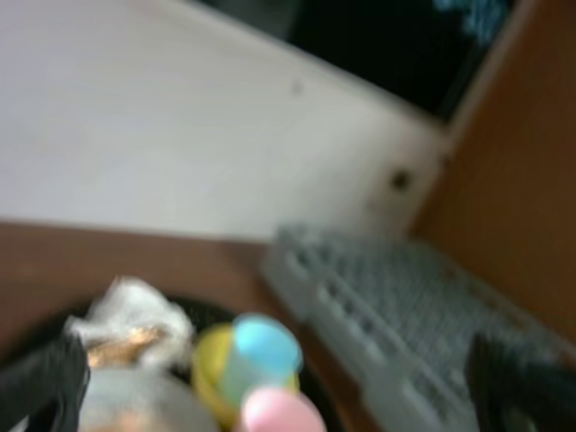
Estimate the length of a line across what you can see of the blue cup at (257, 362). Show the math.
True span ≈ 7.4 cm
Endpoints: (228, 355), (295, 372)
Span in pixels = √((295 − 228)² + (372 − 355)²) = 69 px
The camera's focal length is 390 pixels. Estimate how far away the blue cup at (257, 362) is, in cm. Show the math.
Distance from the camera = focal length × true span ÷ span in pixels = 390 × 7.4 ÷ 69 = 41.8 cm
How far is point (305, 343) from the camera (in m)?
0.617
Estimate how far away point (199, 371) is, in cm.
41.8
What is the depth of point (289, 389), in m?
0.395
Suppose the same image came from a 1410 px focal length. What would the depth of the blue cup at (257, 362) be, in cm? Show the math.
Distance from the camera = focal length × true span ÷ span in pixels = 1410 × 7.4 ÷ 69 = 151.2 cm
